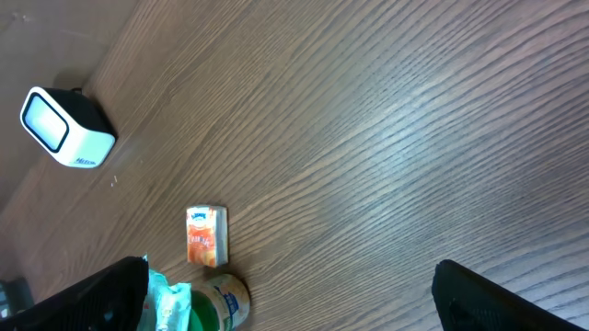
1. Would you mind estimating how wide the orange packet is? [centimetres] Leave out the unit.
5.5
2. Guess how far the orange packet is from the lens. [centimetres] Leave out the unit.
38.2
